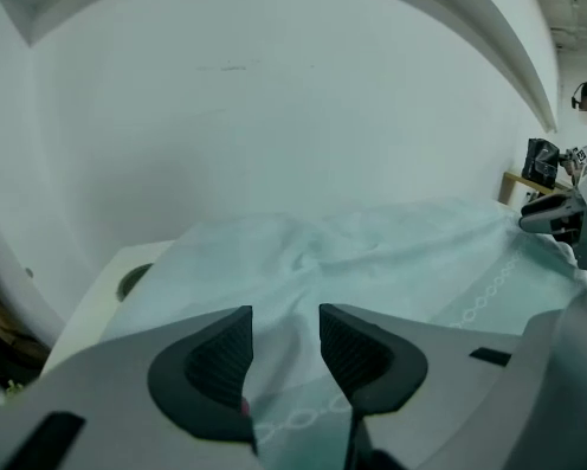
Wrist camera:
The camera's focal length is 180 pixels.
Which sits closer to the camera, the point at 208,200 or the point at 397,152, in this frame?

The point at 208,200 is nearer.

whats closer to the camera the point at 232,323 or the point at 375,115

It's the point at 232,323.

distance camera the point at 290,77
I need it in cm.

Around 30.6 centimeters.

Please tell me the depth of the point at 225,145 as seen from the camera. I need it in cm.

34.6 centimeters or so.

Is it more than 10 centimeters from the camera to the point at 146,111? (Y/N)

Y

how far apart the point at 290,77 and the point at 208,200
I need it in cm.

~34.2 centimeters

